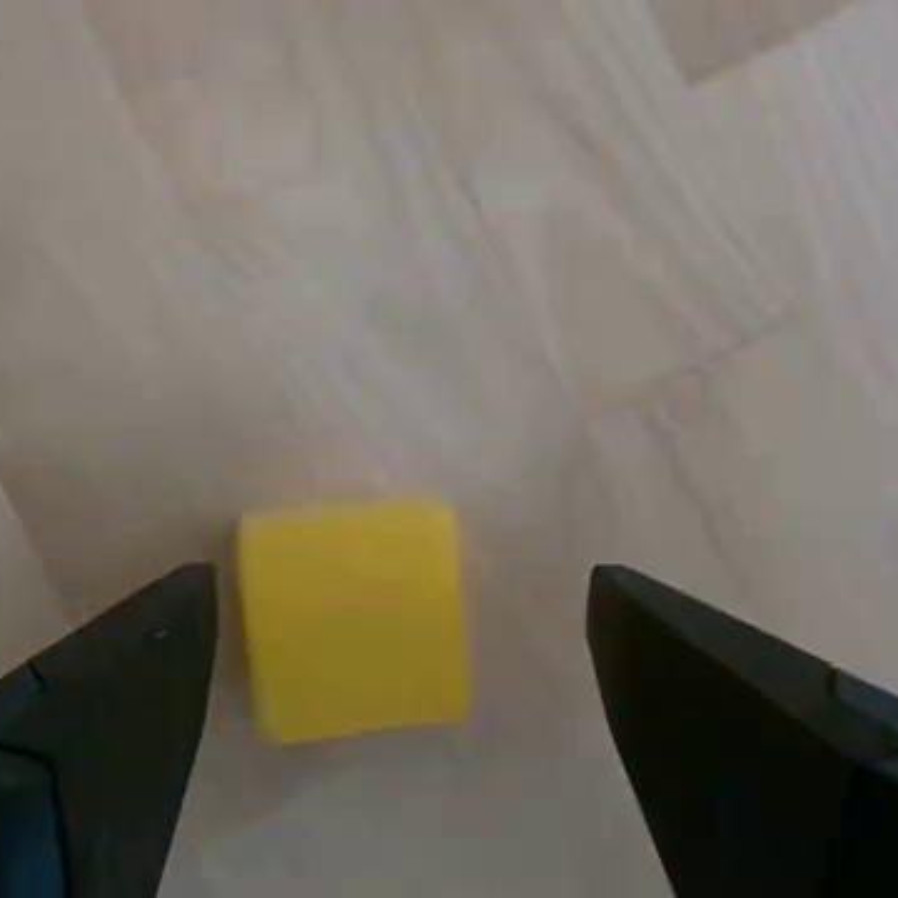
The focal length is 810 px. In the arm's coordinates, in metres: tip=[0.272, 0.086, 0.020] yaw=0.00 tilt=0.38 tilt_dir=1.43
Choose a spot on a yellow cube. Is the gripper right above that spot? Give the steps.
Yellow cube: at (347, 569)
Spot straight below the gripper: (397, 576)
Error right in the picture ≈ -0.007 m
Error up in the picture ≈ 0.001 m
Picture right, in the arm's axes = (cos(yaw), sin(yaw)) = (cos(0.00), sin(0.00)) = (1.000, 0.000)
Picture up, in the arm's axes = (-sin(yaw), cos(yaw)) = (0.000, 1.000)
Move = error right · picture right + error up · picture up = -0.007 · (1.000, 0.000) + 0.001 · (0.000, 1.000) = (-0.007, 0.001) m
Goal = tip + move = (0.272, 0.086) + (-0.007, 0.001) = (0.265, 0.087) m
Distance to move = √((-0.007)² + 0.001²) = 0.007 m
Lined up (within 0.02 m)? 0.007 < 0.02, so yes
